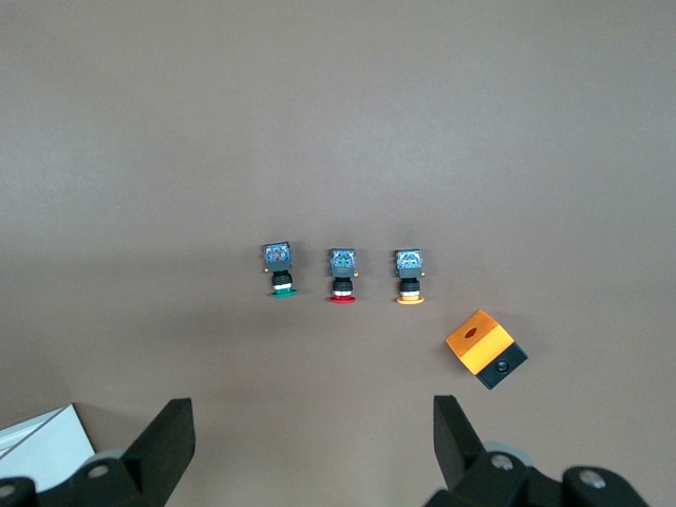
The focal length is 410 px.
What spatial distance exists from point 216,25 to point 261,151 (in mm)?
178

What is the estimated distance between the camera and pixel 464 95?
1.872 feet

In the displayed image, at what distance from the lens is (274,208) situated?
59.5cm

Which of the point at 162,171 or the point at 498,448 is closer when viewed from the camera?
the point at 162,171

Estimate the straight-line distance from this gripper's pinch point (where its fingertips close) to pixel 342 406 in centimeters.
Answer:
51.1

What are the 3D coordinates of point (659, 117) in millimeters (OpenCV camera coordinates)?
(454, -195, 575)

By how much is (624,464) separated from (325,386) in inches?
19.93

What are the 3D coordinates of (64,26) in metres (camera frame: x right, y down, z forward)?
(-0.377, -0.312, 0.554)

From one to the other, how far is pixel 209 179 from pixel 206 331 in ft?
0.750

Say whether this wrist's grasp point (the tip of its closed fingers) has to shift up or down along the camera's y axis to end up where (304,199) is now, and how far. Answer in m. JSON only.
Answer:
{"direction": "up", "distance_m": 0.141}

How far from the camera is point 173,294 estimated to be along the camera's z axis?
0.613 meters

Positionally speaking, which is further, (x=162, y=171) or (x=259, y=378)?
(x=259, y=378)

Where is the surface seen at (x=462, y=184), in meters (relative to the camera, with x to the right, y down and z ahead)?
(0.176, -0.102, 0.590)

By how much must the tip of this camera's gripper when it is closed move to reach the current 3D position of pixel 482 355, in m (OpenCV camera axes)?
(0.202, 0.076, 0.386)

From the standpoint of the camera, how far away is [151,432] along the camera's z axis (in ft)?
0.421

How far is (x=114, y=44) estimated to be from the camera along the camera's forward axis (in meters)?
0.558

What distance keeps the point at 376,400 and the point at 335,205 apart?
12.27 inches

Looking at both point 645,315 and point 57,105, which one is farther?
point 645,315

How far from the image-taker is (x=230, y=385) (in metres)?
0.636

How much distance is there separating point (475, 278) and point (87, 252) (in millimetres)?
580

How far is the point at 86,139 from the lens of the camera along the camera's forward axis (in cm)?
57.8

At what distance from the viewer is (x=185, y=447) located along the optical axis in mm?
150

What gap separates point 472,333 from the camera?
580 mm

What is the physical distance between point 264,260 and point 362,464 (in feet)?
1.203

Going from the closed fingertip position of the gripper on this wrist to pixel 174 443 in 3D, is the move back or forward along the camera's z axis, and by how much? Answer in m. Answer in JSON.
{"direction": "back", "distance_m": 0.028}
